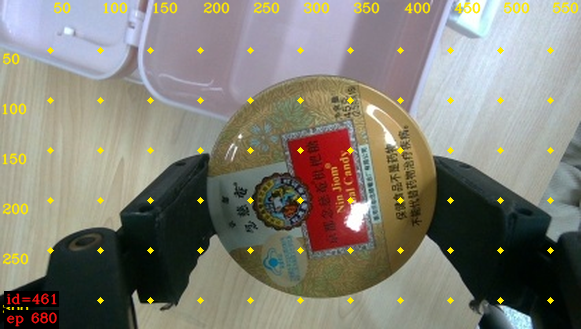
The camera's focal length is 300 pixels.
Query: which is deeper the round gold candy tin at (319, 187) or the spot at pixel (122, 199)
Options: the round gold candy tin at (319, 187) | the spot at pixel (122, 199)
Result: the spot at pixel (122, 199)
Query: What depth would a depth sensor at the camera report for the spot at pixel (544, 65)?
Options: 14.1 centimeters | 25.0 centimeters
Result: 25.0 centimeters
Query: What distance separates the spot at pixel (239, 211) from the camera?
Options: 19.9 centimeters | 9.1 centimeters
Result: 9.1 centimeters
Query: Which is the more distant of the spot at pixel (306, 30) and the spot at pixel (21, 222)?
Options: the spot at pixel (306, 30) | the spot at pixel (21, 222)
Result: the spot at pixel (21, 222)
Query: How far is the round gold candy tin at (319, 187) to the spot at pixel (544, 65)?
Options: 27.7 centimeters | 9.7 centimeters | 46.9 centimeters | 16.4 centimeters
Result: 27.7 centimeters
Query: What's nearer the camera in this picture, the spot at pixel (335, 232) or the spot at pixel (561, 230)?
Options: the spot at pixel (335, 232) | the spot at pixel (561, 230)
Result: the spot at pixel (335, 232)
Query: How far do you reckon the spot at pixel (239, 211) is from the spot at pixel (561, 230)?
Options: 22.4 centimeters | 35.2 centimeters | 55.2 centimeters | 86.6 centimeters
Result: 35.2 centimeters
